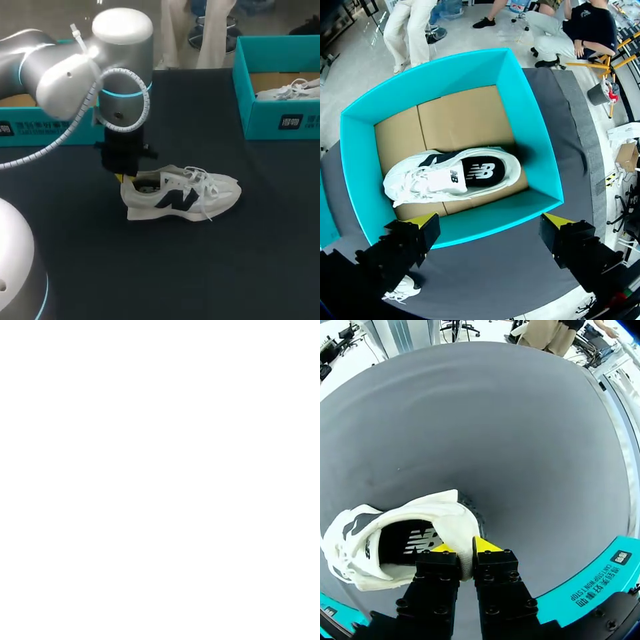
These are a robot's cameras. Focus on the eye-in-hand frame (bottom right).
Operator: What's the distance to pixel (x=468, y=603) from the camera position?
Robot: 180 mm
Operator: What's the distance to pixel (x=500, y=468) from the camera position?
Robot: 215 mm
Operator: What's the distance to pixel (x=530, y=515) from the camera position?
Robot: 214 mm
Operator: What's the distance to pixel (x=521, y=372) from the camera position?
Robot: 254 mm
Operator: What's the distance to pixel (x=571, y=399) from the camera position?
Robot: 270 mm
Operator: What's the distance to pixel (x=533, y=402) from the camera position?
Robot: 244 mm
